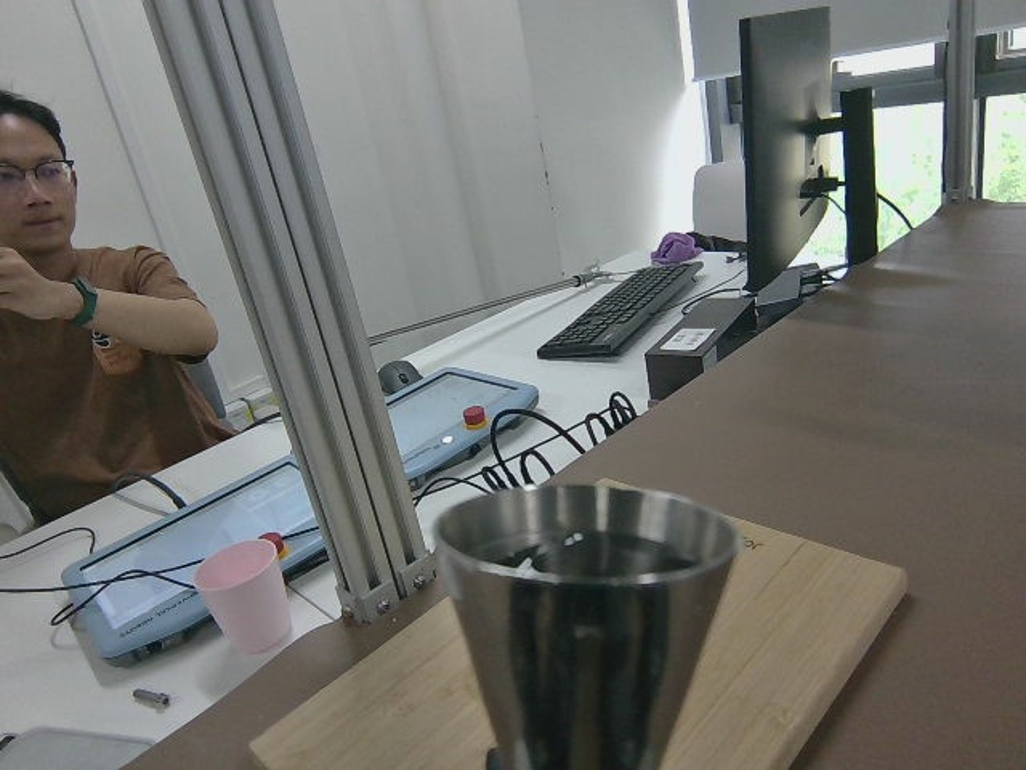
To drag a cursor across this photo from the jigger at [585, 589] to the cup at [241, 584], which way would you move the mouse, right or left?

Left.

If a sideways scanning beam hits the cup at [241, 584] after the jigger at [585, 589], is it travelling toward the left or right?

Left.

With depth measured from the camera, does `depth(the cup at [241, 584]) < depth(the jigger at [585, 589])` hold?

No.

